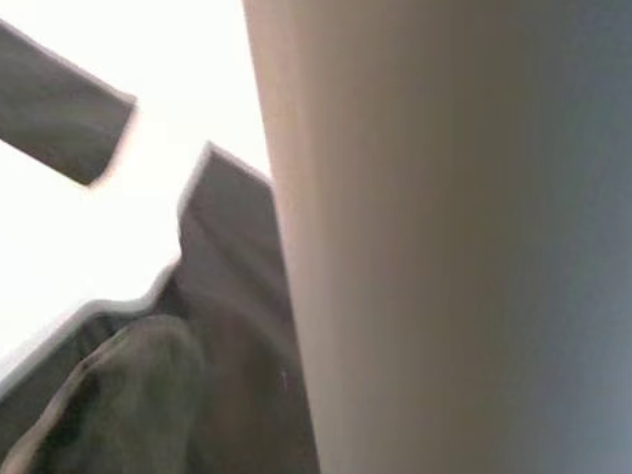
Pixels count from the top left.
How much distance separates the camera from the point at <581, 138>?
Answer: Roughly 0.045 metres.
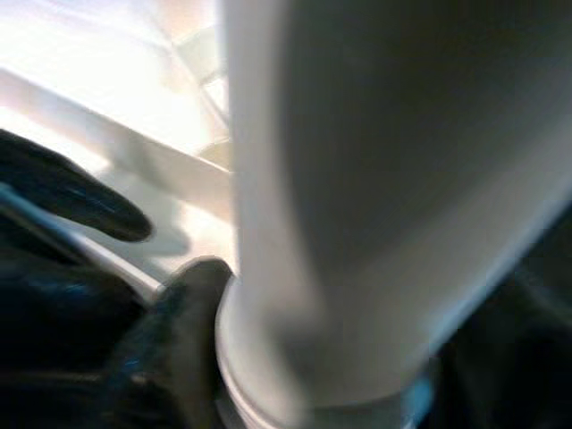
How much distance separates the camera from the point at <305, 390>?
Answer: Roughly 0.061 metres.
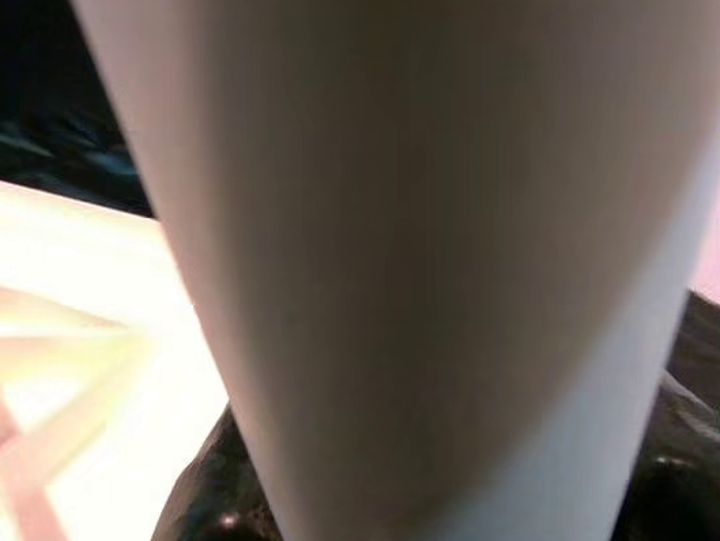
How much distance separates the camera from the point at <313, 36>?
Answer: Roughly 0.041 metres.
